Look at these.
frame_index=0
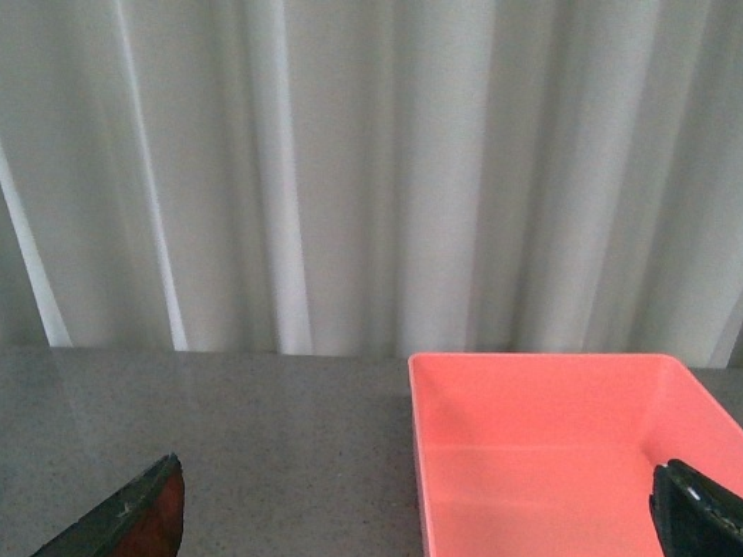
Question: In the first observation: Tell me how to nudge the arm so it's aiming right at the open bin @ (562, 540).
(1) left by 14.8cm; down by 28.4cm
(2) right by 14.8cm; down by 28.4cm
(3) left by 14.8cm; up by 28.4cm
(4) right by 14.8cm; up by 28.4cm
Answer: (2) right by 14.8cm; down by 28.4cm

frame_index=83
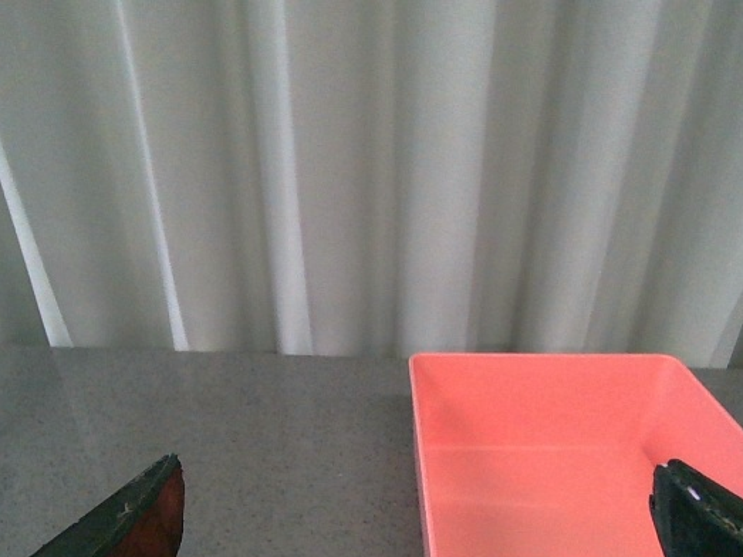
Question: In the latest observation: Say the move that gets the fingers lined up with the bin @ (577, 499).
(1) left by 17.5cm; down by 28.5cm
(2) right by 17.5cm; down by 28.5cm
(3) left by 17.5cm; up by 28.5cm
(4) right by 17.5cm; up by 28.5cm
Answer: (2) right by 17.5cm; down by 28.5cm

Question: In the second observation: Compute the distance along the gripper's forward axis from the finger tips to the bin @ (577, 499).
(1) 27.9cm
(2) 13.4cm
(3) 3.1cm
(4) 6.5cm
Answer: (1) 27.9cm

